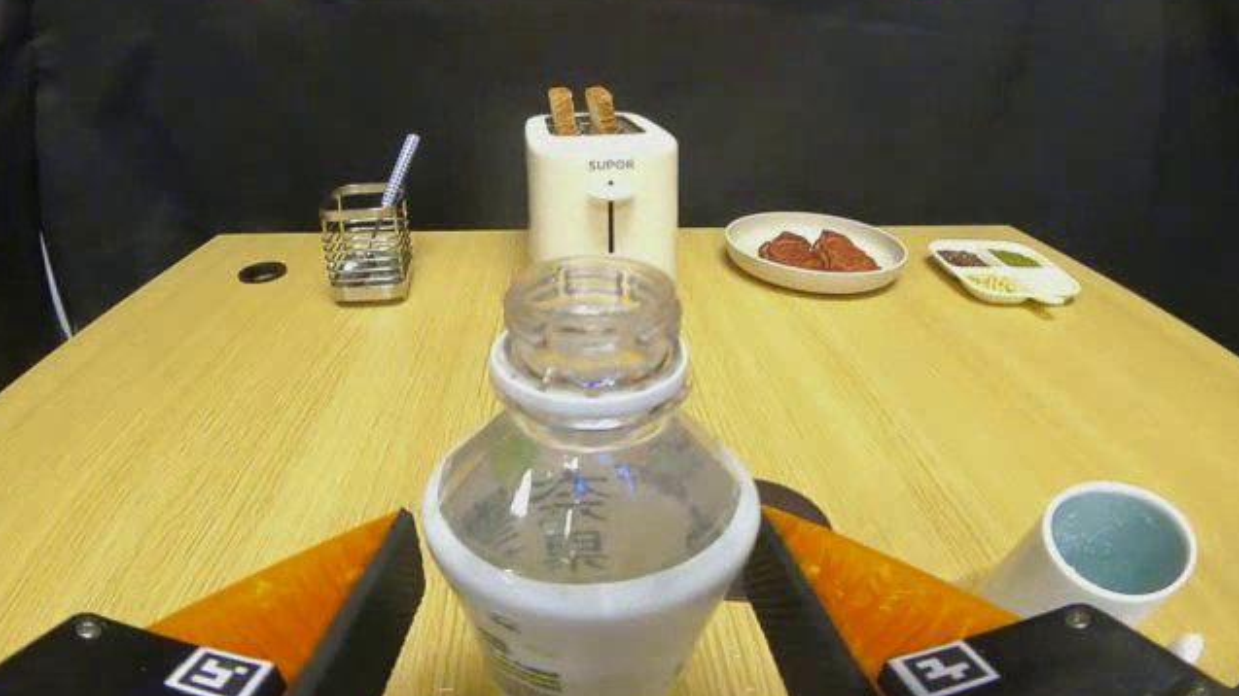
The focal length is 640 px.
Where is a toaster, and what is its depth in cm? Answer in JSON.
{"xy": [598, 175], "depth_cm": 46.7}
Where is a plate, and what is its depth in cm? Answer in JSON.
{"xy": [1022, 269], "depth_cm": 57.3}
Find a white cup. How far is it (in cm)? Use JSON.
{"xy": [1064, 570], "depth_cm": 14.8}
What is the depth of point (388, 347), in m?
0.463
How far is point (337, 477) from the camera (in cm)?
32.4
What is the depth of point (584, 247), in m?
0.489
